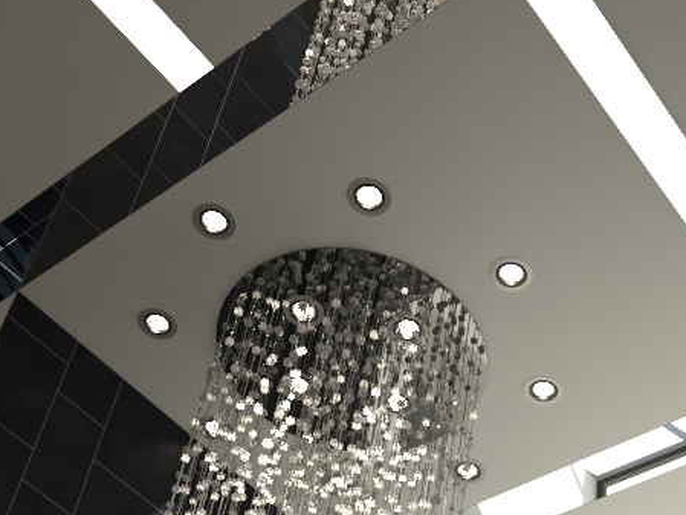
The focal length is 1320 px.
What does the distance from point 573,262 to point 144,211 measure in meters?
1.89

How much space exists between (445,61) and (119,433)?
2.48 metres

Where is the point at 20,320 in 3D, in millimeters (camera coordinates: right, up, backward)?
(-1497, -308, -6394)

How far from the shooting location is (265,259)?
6.11 meters

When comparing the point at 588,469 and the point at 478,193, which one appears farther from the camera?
the point at 588,469

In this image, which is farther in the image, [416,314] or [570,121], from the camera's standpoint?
[416,314]

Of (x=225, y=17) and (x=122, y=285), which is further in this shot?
(x=122, y=285)

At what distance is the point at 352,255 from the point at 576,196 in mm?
1037

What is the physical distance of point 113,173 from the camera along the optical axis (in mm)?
5952

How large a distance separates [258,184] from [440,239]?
2.64ft

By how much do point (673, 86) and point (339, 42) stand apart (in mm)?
1286

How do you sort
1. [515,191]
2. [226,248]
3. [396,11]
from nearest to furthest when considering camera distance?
[396,11] → [515,191] → [226,248]

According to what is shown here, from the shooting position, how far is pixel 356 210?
5856 mm

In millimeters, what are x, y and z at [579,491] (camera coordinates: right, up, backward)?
(1229, -1191, -6735)

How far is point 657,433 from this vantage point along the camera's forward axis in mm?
6387

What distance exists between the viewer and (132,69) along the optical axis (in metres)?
5.62

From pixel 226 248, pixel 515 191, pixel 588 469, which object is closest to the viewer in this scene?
pixel 515 191

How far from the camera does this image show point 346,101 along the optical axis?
554cm

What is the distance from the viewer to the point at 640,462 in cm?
653

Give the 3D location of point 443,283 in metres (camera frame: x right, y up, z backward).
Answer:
(0.45, -0.12, -6.02)

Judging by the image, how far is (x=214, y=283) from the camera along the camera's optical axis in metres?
6.25

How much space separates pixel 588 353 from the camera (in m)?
6.15

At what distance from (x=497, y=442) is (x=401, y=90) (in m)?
2.00
